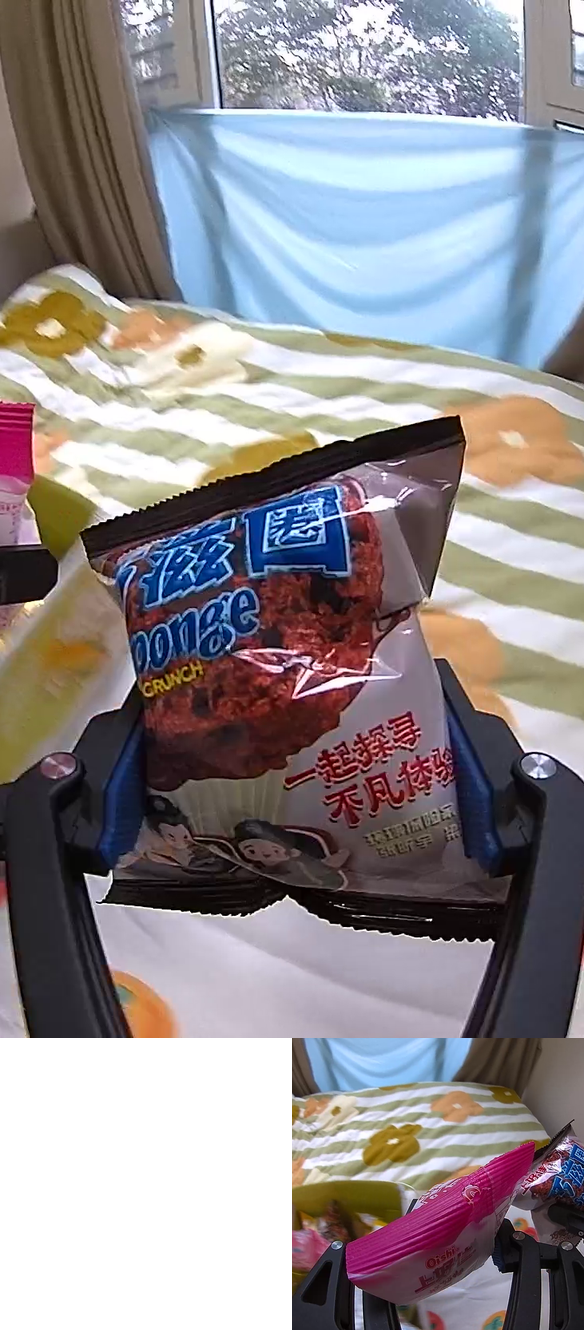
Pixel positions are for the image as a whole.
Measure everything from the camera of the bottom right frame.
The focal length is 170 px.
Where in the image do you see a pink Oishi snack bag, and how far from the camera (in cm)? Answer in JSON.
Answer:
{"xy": [441, 1221], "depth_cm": 6.4}

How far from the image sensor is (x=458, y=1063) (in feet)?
3.407

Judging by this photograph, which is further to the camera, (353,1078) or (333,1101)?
(353,1078)

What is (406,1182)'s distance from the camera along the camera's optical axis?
61.8 centimetres

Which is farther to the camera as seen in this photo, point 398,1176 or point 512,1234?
point 398,1176

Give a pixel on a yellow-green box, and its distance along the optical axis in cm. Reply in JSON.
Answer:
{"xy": [344, 1196], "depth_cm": 27.5}

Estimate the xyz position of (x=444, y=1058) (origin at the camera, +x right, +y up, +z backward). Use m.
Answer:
(0.032, 0.971, -1.034)

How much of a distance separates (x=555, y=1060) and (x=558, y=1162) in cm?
108.8

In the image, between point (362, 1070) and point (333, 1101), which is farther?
point (362, 1070)

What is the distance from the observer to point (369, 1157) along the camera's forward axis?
2.225ft

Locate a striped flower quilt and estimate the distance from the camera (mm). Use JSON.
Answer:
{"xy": [398, 1131], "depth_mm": 764}

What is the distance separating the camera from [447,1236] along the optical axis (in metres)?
0.064

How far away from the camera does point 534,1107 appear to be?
981 mm

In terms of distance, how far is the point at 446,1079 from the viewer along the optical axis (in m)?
1.160

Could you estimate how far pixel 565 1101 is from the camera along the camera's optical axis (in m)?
0.678

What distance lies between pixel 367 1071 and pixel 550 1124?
4.719 ft

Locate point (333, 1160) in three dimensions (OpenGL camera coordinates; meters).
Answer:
(-0.489, 0.089, -0.662)

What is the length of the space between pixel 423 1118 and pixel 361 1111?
38.4cm

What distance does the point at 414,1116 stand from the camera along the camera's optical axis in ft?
2.697

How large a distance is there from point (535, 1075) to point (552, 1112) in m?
0.331
